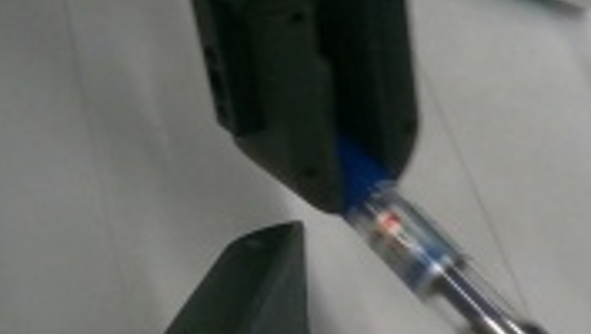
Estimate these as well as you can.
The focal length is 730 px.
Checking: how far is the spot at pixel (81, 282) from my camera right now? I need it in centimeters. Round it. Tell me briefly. 17 cm, roughly.
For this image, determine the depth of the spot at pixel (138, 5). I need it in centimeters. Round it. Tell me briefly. Approximately 21 cm.
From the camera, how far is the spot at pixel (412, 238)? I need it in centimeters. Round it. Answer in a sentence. That's 12 cm.
